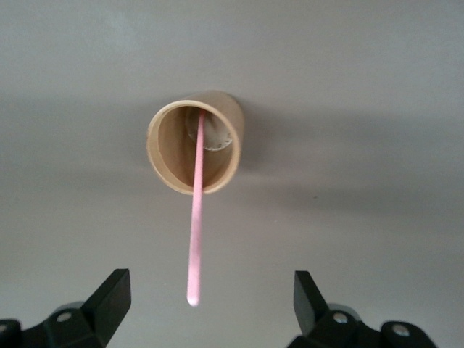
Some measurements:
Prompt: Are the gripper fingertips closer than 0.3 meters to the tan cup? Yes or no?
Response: yes

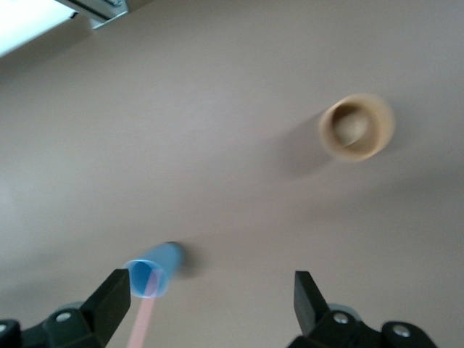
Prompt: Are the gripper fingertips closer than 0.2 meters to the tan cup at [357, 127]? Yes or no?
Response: no

